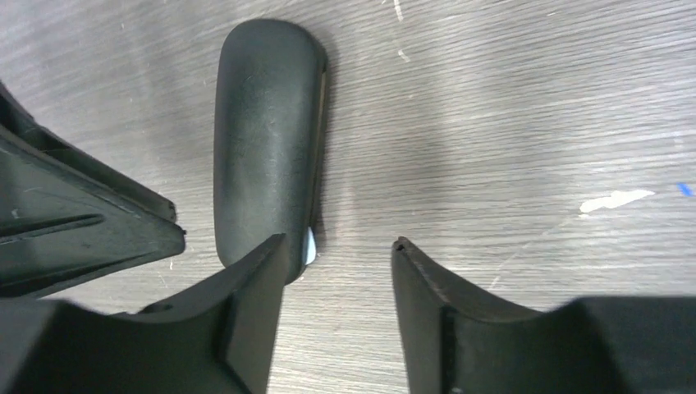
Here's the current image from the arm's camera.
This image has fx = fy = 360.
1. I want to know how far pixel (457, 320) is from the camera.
Looks like 2.5 in.
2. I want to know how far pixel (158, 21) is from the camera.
Looks like 9.7 in.
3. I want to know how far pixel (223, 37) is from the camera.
Looks like 9.1 in.
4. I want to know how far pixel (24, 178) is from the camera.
Looks like 4.9 in.
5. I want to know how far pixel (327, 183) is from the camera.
Looks like 8.9 in.
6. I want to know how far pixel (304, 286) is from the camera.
Looks like 9.8 in.
